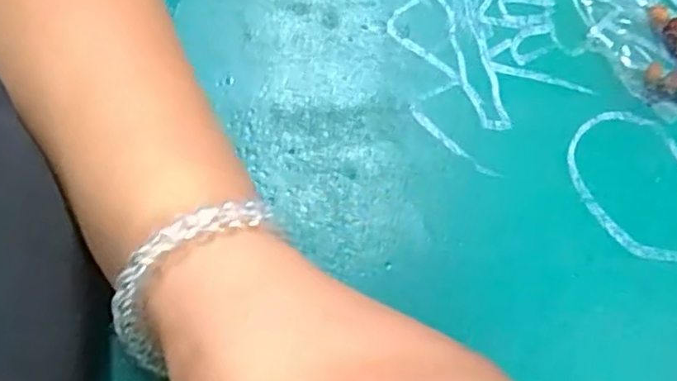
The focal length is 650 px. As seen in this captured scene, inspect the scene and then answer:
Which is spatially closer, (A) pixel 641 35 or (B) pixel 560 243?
(B) pixel 560 243

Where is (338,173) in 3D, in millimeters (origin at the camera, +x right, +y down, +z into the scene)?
(0, -7, 265)

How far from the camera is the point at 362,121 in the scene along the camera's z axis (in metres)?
0.275

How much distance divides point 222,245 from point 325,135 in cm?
11.2

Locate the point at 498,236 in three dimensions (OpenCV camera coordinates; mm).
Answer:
(62, 18, 256)

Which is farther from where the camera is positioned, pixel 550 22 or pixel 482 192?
pixel 550 22

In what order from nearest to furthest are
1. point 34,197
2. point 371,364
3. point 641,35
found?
point 371,364 < point 34,197 < point 641,35

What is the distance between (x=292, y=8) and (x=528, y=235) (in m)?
0.147

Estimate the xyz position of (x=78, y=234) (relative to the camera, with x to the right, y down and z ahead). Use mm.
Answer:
(-83, 14, 205)

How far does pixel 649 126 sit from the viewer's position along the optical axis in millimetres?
271

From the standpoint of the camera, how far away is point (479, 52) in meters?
0.291

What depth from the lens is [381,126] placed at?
275mm

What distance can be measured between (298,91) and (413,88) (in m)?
0.050

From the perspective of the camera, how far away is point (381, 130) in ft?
0.899

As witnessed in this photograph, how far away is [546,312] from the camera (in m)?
0.246

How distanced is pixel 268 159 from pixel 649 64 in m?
0.168

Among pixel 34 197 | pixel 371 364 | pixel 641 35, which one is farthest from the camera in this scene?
pixel 641 35

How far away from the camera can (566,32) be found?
0.291 metres

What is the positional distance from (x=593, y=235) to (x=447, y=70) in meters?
0.092

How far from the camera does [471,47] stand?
0.960ft

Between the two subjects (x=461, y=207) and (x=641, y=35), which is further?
(x=641, y=35)

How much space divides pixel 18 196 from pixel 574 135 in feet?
0.689

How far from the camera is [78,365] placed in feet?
0.650
